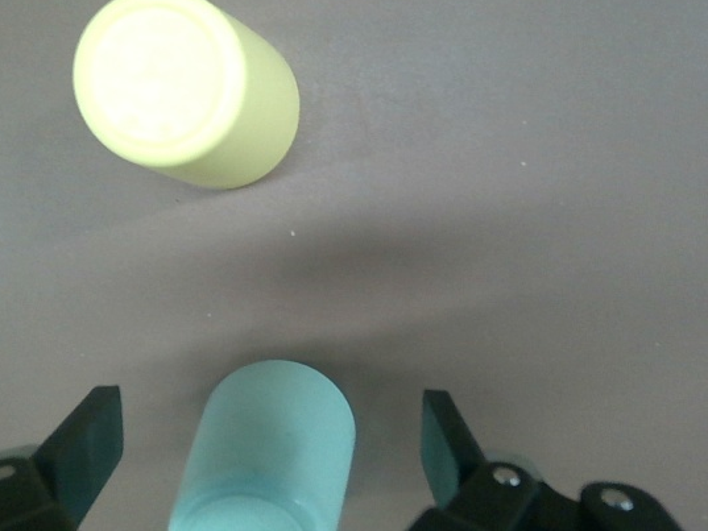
- the yellow cup at (182, 83) from fingertips, gripper axes: left: 29 millimeters, up: 101 millimeters, forward: 7 millimeters
- the mint cup at (274, 446) along-axis offset from the jaw tips: 19 millimeters
- Own-frame vertical fingertip shift toward the mint cup at (274, 446): down
- hand lateral shift for the mint cup at (274, 446): left: 2 millimeters
